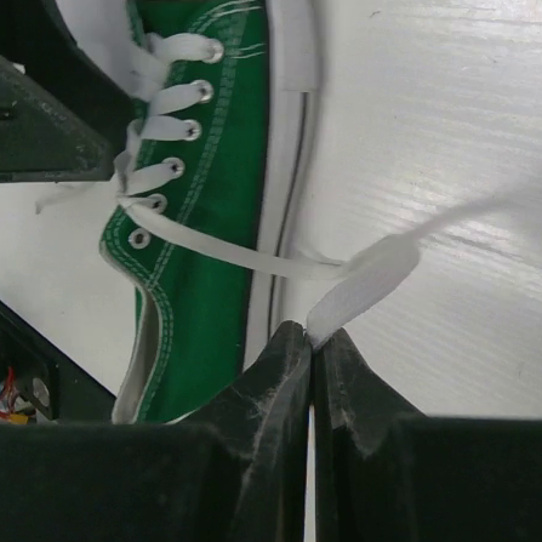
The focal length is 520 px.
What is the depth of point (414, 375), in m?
0.238
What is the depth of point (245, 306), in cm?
27.2
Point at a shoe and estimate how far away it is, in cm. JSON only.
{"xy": [210, 165], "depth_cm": 24.0}
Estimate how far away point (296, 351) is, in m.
0.122
